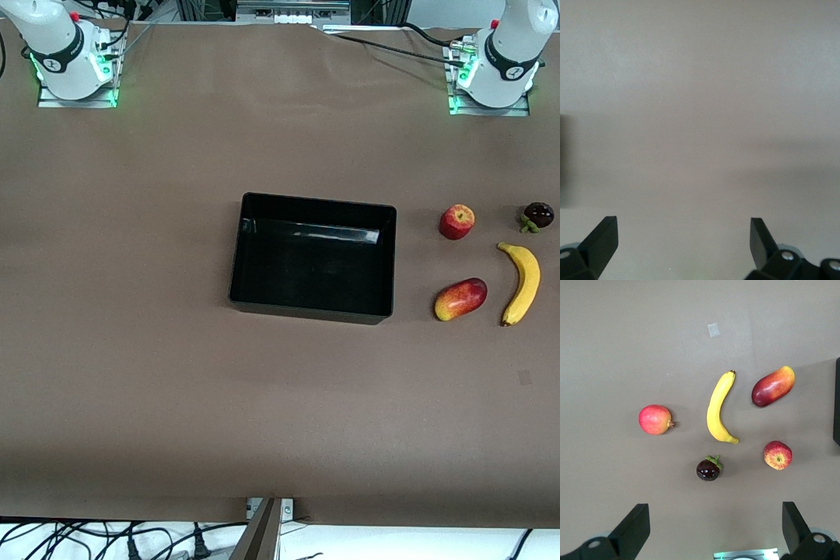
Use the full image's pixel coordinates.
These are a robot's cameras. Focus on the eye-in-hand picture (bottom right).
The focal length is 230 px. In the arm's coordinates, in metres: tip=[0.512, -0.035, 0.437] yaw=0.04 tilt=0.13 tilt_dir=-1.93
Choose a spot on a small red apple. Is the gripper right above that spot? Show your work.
Small red apple: at (777, 455)
Going straight down, the gripper lands at: (735, 411)
Error right in the image ≈ 0.103 m
Error up in the image ≈ -0.103 m
Image right, in the arm's axes = (cos(yaw), sin(yaw)) = (cos(0.04), sin(0.04)) = (0.999, 0.040)
Image up, in the arm's axes = (-sin(yaw), cos(yaw)) = (-0.040, 0.999)
Move = error right · image right + error up · image up = 0.103 · (0.999, 0.040) + (-0.103) · (-0.040, 0.999) = (0.107, -0.099) m
Goal = tip + move = (0.512, -0.035) + (0.107, -0.099) = (0.619, -0.134) m
Distance to move = √(0.107² + (-0.099)²) = 0.146 m
Lined up (within 0.02 m)? 0.146 ≥ 0.02, so no
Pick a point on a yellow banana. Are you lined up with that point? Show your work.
Yellow banana: at (719, 405)
Going straight down, the gripper lands at: (735, 411)
Error right in the image ≈ -0.041 m
Error up in the image ≈ 0.021 m
Image right, in the arm's axes = (cos(yaw), sin(yaw)) = (cos(0.04), sin(0.04)) = (0.999, 0.040)
Image up, in the arm's axes = (-sin(yaw), cos(yaw)) = (-0.040, 0.999)
Move = error right · image right + error up · image up = -0.041 · (0.999, 0.040) + 0.021 · (-0.040, 0.999) = (-0.042, 0.019) m
Goal = tip + move = (0.512, -0.035) + (-0.042, 0.019) = (0.470, -0.016) m
Distance to move = √((-0.042)² + 0.019²) = 0.046 m
Lined up (within 0.02 m)? 0.046 ≥ 0.02, so no
